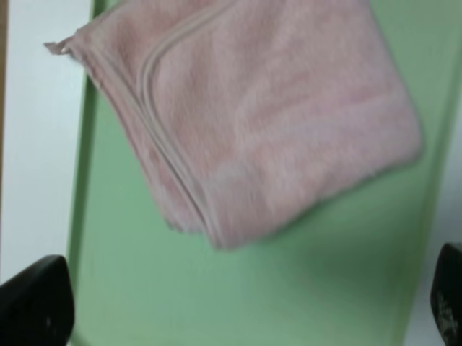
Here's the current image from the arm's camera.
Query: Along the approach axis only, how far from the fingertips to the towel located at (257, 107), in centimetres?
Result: Close to 19.5 cm.
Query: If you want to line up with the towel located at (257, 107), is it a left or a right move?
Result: Confirmed: right.
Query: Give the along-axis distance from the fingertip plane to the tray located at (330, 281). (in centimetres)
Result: Roughly 18.6 cm ahead of the tips.
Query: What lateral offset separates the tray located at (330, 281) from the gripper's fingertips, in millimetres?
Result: It comes to 74 mm right.
